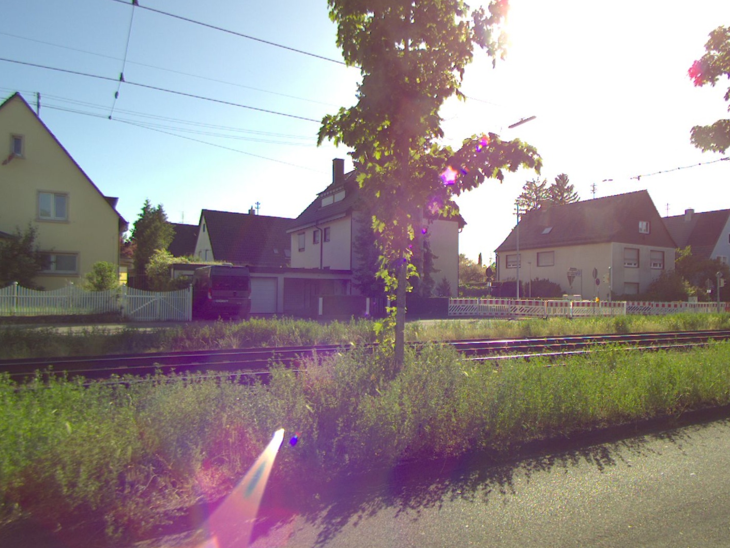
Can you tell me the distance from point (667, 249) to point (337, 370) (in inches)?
2174

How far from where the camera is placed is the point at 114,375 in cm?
887

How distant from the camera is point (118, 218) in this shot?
27143 mm

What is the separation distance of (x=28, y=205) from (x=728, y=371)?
28633 mm

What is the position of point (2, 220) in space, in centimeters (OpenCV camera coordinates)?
(-1720, -241, 2489)

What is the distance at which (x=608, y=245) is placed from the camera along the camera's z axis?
46.3 metres

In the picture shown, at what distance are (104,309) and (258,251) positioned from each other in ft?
109

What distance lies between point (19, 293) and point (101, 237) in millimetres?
7253

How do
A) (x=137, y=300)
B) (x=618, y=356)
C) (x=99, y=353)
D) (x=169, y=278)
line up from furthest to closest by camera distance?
(x=169, y=278) → (x=137, y=300) → (x=99, y=353) → (x=618, y=356)

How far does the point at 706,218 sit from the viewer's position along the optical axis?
187 ft

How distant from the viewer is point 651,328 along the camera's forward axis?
66.4 feet

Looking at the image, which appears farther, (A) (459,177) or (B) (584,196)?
(B) (584,196)

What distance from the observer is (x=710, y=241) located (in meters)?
54.8

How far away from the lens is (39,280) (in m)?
25.5

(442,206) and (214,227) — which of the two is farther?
(214,227)

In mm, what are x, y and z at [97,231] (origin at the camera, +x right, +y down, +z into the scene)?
(-13700, -2076, 26748)

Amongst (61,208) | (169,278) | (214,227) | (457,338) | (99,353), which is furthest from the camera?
(214,227)

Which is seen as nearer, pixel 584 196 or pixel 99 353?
pixel 99 353

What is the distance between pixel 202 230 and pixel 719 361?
5249 centimetres

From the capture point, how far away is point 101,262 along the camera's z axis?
26786 millimetres

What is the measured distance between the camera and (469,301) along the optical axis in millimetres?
30424

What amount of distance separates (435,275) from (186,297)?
19.1 meters

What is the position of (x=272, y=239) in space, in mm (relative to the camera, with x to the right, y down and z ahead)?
(-10204, -3670, 56674)
